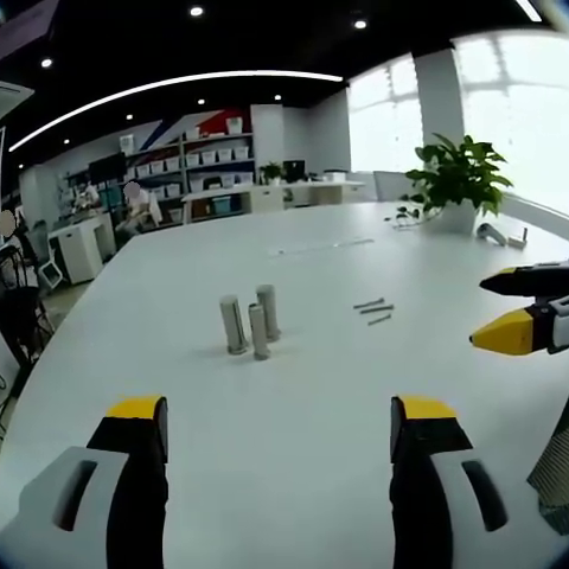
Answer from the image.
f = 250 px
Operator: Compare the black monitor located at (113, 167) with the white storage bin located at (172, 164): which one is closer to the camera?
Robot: The black monitor.
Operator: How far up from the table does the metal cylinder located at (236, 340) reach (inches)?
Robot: Roughly 2.5 inches.
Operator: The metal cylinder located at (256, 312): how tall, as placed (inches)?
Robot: Roughly 2.4 inches.
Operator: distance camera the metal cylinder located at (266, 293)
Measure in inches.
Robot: Roughly 10.6 inches.
